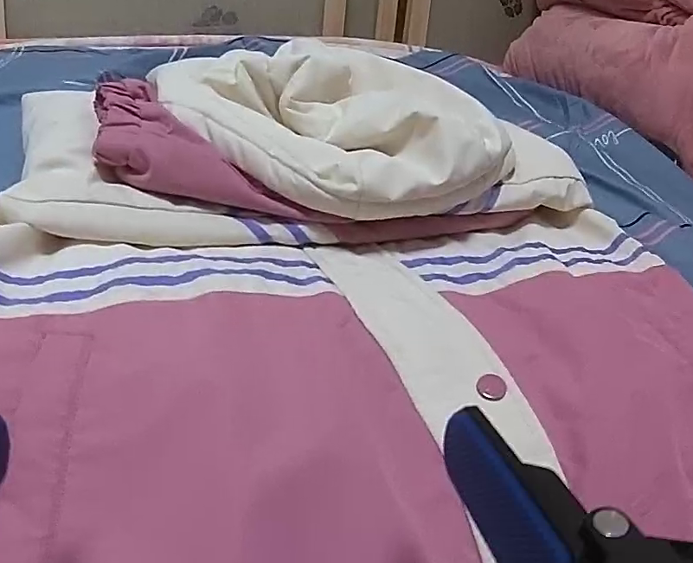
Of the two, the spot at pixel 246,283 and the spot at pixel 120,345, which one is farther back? The spot at pixel 246,283.
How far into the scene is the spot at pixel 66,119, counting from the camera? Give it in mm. 329mm.
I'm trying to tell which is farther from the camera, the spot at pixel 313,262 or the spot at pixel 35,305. The spot at pixel 313,262.
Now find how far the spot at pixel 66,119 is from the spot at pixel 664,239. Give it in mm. 549mm.
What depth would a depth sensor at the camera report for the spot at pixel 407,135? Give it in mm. 357mm.
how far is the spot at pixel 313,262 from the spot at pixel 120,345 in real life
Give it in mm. 132mm.
